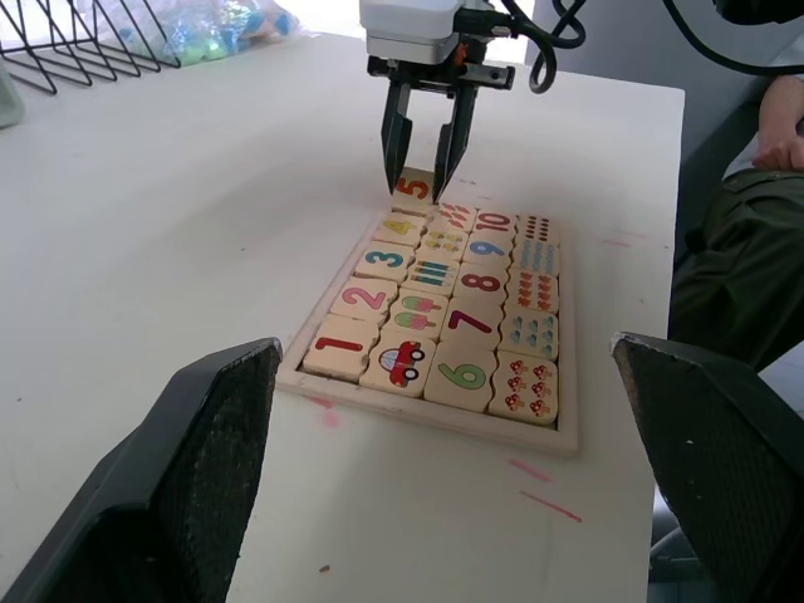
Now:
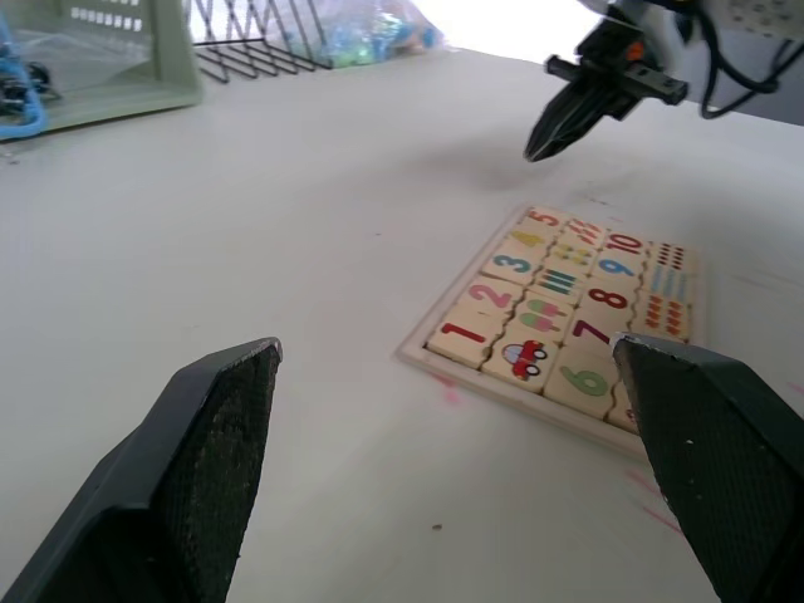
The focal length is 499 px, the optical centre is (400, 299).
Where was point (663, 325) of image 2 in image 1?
[535, 302]
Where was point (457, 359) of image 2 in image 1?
[335, 375]
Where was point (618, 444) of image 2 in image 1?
[501, 434]
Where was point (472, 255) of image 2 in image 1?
[343, 257]
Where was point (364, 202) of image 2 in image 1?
[224, 216]
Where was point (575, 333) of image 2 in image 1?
[451, 326]
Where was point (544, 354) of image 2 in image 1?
[422, 354]
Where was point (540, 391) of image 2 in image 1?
[420, 394]
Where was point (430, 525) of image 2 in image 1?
[318, 568]
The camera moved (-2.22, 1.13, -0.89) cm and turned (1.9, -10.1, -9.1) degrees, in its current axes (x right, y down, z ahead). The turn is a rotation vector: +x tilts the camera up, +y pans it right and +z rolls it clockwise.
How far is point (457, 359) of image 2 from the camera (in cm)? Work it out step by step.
Same point in image 1: (335, 375)
Lens distortion: small
Without the rotation = (335, 375) rotated by (-1.9, 10.1, 9.1) degrees = (410, 387)
Disparity in x = 410 - 457 = -47 px
Pixels from centre = 410 - 400 = 10 px
Depth = (focal length * move right - pixels from centre * move ahead) / disparity = (499 * (-2.22) - 10 * (-0.89)) / (-47) = (-1107.78 - (-8.9)) / (-47) = -1098.88 / (-47) = 23.4 cm
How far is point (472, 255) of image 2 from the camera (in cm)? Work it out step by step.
Same point in image 1: (343, 257)
Lens distortion: small
Without the rotation = (343, 257) rotated by (-1.9, 10.1, 9.1) degrees = (437, 272)
Disparity in x = 437 - 472 = -35 px
Pixels from centre = 437 - 400 = 37 px
Depth = (focal length * move right - pixels from centre * move ahead) / disparity = (499 * (-2.22) - 37 * (-0.89)) / (-35) = (-1107.78 - (-32.93)) / (-35) = -1074.85 / (-35) = 30.7 cm
